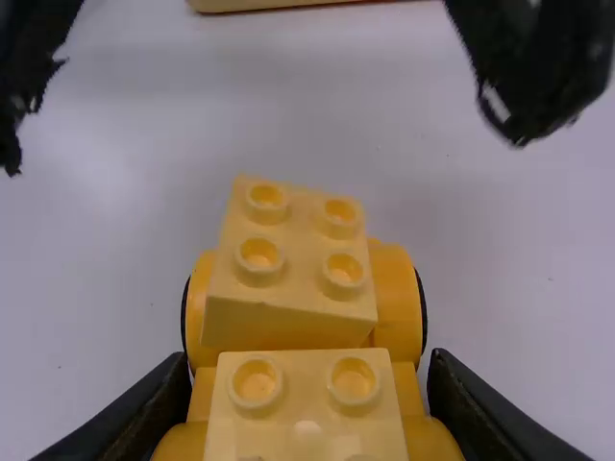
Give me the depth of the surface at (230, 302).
The surface at (230, 302) sits 6.8 cm from the camera.
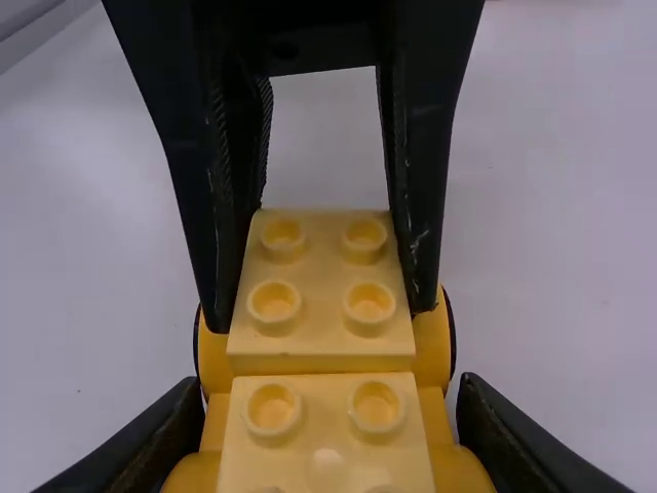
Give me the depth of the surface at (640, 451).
The surface at (640, 451) sits 9.4 cm from the camera.
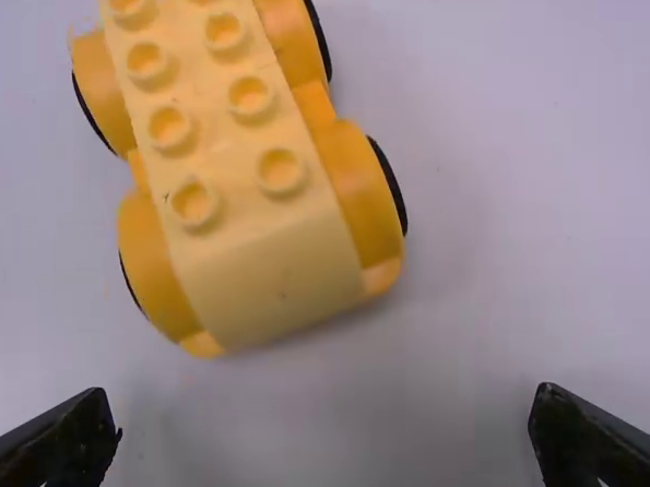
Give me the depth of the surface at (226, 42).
The surface at (226, 42) sits 8.2 cm from the camera.
